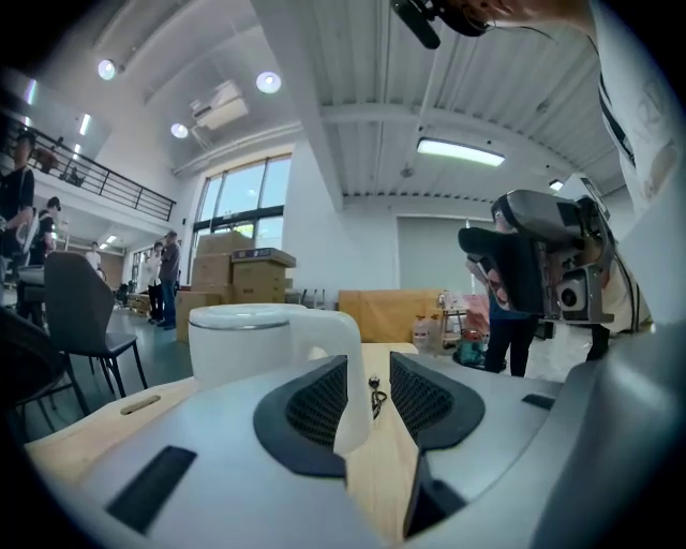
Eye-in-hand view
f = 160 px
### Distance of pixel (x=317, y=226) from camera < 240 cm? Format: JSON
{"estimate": false}

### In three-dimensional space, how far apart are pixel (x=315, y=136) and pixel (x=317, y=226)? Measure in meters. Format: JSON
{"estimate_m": 1.892}

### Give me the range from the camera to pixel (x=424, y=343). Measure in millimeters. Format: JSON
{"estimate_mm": 2694}

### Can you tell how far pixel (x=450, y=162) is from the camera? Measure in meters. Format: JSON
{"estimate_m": 2.048}

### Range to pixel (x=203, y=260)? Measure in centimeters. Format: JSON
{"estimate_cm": 192.5}

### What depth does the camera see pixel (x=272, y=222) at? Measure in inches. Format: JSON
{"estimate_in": 141.4}

